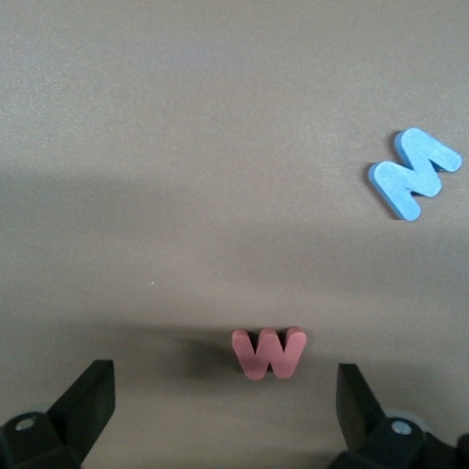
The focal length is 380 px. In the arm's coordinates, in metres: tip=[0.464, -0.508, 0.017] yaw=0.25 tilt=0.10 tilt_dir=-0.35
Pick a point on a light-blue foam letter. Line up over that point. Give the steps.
Light-blue foam letter: at (426, 156)
Where the gripper would land: (225, 355)
Offset right in the image ≈ 0.095 m
Offset up in the image ≈ 0.097 m
Image right, in the arm's axes = (cos(yaw), sin(yaw)) = (cos(0.25), sin(0.25)) = (0.969, 0.247)
Image up, in the arm's axes = (-sin(yaw), cos(yaw)) = (-0.247, 0.969)
Move = offset right × image right + offset up × image up = 0.095 × (0.969, 0.247) + 0.097 × (-0.247, 0.969) = (0.068, 0.117) m
Target = tip + move = (0.464, -0.508) + (0.068, 0.117) = (0.532, -0.391) m
Length of the move = √(0.068² + 0.117²) = 0.135 m
Lined up before the move (within 0.02 m)? 0.135 ≥ 0.02, so no
